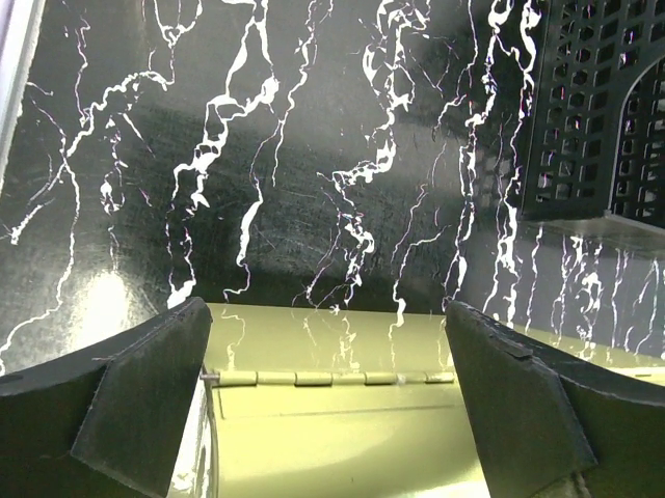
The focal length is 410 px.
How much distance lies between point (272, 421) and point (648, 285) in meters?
0.536

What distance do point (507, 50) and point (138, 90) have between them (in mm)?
331

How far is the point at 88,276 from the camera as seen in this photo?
25.5cm

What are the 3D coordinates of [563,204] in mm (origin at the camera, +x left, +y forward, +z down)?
(-200, 350, -42)

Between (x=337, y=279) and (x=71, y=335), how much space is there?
18.5 cm

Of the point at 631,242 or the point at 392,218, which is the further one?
the point at 631,242

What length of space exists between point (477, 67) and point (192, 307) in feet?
1.161

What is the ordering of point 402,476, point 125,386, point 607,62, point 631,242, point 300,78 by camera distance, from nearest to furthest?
point 125,386, point 402,476, point 300,78, point 607,62, point 631,242

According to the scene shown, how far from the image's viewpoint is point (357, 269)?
33.0cm

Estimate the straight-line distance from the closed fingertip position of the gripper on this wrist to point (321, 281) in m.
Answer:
0.169

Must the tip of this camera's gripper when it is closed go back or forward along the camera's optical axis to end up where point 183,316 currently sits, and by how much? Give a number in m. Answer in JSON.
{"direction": "back", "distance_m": 0.028}

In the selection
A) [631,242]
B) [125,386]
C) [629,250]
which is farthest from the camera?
[629,250]

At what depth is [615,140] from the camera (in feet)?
1.027

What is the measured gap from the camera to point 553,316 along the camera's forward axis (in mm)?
421

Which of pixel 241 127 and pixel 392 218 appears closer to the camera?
pixel 241 127

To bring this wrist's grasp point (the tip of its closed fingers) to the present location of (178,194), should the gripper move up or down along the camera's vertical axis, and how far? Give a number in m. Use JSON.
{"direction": "up", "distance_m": 0.059}

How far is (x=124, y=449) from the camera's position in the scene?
0.285ft

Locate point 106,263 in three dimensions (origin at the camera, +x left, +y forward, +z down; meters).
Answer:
(0.146, 0.259, 0.007)

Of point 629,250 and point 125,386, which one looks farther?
point 629,250

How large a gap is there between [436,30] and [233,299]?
0.943 feet

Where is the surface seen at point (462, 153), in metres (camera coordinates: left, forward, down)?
(-0.117, 0.368, -0.091)

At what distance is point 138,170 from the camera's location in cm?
26.5

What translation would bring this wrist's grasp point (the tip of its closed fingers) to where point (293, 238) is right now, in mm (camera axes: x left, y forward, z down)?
(29, 159, -30)

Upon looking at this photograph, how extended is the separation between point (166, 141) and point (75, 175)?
60 millimetres

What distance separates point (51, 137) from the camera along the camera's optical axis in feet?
0.804

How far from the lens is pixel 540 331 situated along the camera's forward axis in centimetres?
41.4

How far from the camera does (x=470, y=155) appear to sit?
1.217ft
